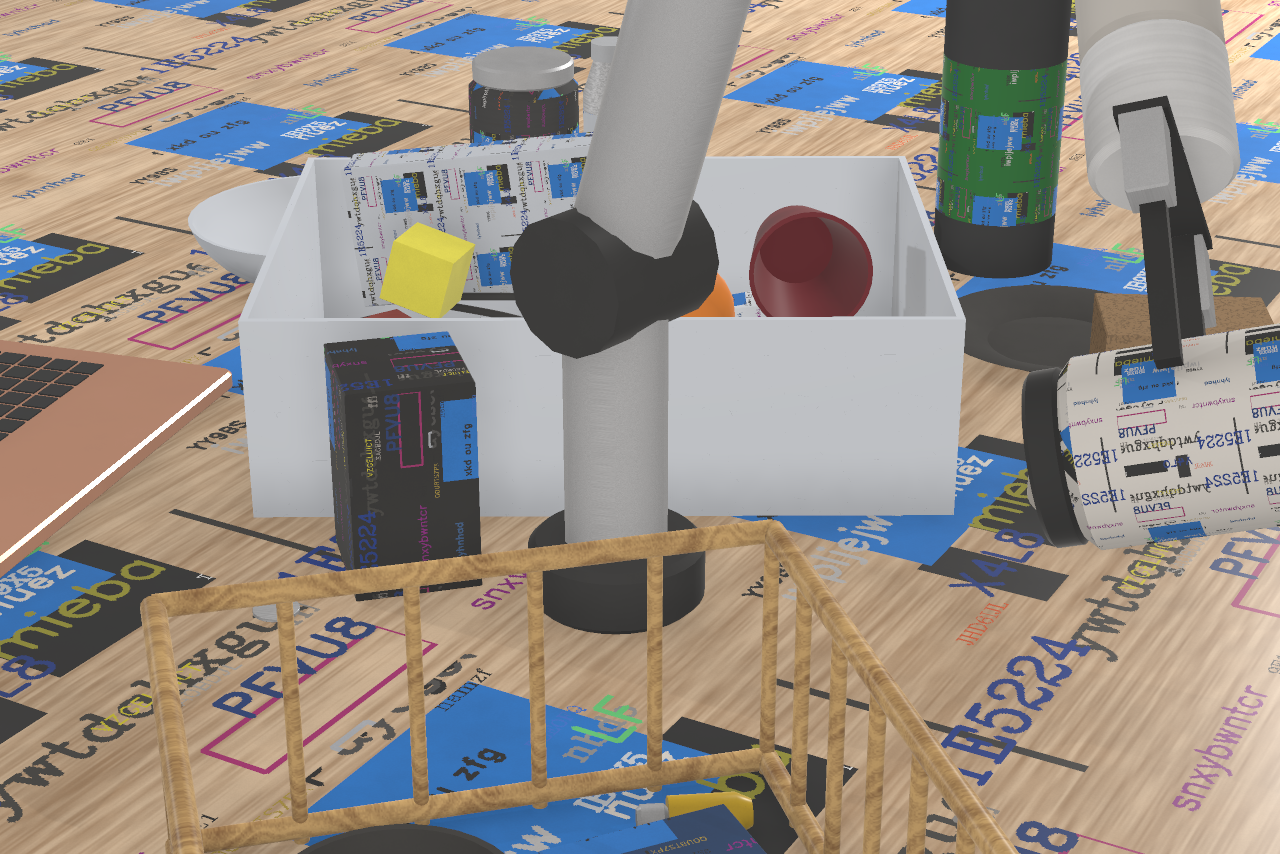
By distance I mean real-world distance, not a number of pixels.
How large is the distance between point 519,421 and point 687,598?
0.16m

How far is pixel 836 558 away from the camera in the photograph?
1246 millimetres

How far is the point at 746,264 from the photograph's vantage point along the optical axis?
1.55 meters

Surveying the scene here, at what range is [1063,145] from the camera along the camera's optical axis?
6.386 feet

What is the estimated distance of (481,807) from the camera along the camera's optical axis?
1.01m

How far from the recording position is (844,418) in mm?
1270

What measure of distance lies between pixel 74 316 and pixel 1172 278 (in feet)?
2.96

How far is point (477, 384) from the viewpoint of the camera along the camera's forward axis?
1.26m

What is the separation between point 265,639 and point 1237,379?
52.2cm

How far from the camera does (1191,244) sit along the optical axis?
3.367 feet

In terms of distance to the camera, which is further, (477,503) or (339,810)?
(477,503)

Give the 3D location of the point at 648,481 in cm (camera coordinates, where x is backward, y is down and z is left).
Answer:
(-115.8, 2.8, -0.4)

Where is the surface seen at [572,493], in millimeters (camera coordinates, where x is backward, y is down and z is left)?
(-1166, 34, 35)

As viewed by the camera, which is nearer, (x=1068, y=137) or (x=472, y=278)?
(x=472, y=278)

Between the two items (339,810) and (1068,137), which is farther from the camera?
(1068,137)

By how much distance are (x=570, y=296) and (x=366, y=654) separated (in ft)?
0.70

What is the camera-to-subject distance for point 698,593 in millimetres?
1187
